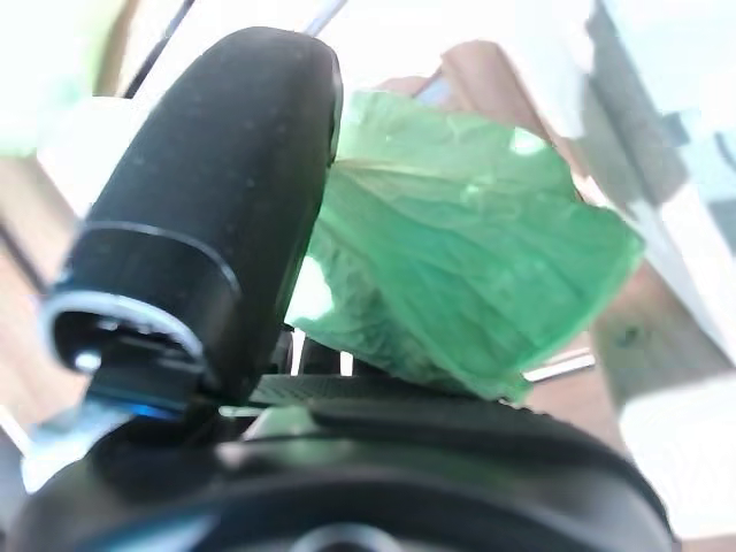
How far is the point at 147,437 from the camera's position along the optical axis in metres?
0.05

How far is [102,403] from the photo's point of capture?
0.170ft

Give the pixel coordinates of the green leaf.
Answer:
[460, 254]
